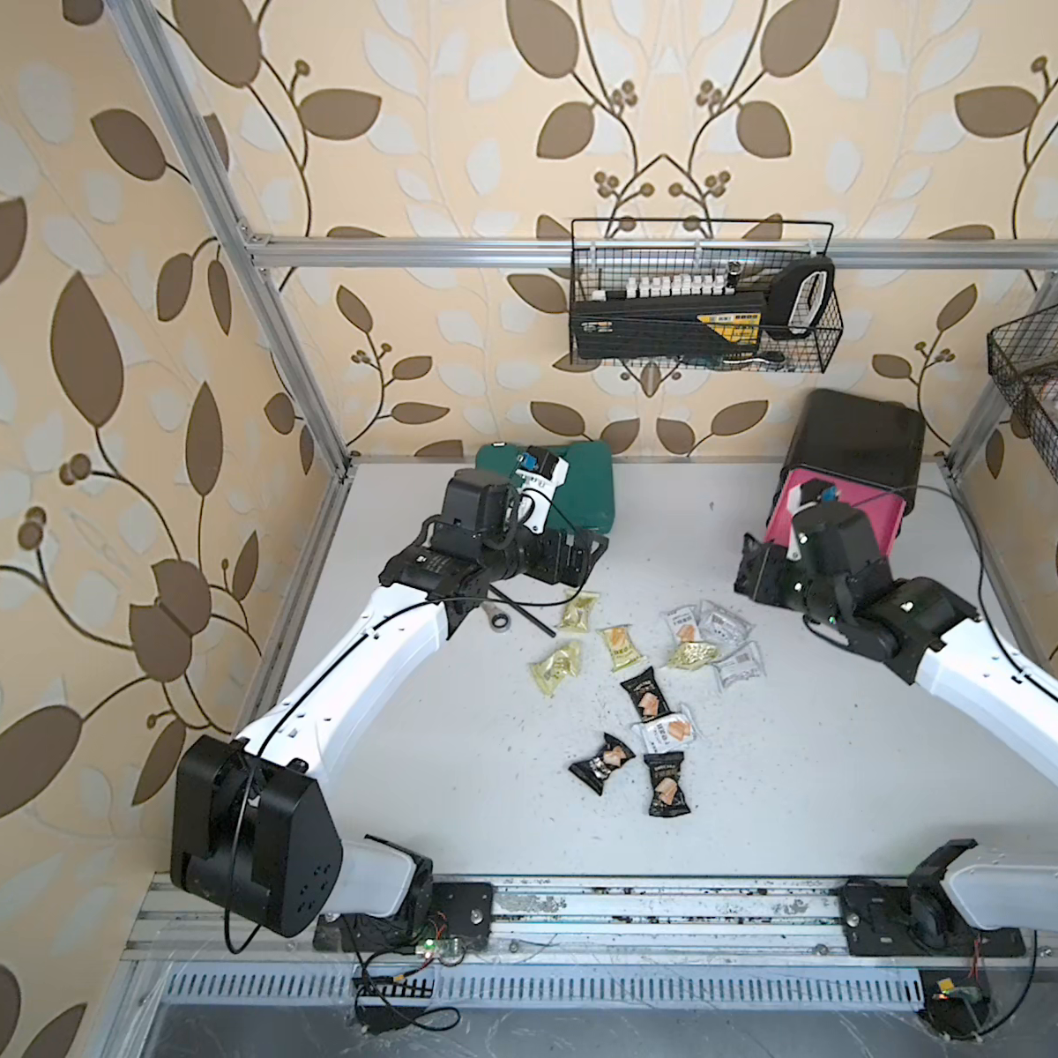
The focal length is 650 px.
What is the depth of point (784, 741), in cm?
89.3
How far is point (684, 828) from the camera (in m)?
0.82
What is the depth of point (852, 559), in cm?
57.9
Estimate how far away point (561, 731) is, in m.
0.90
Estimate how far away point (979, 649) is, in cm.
51.3
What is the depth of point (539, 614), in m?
1.02
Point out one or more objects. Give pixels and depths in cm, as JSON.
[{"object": "white cookie packet", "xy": [669, 732], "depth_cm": 88.2}, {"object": "white cookie packet", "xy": [718, 625], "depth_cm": 98.2}, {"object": "white cookie packet barcode", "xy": [748, 662], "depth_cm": 95.0}, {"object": "black tool box in basket", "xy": [650, 317], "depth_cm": 83.4}, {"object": "white cookie packet orange print", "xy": [683, 621], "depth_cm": 99.3}]
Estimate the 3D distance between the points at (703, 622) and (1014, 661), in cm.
51.4
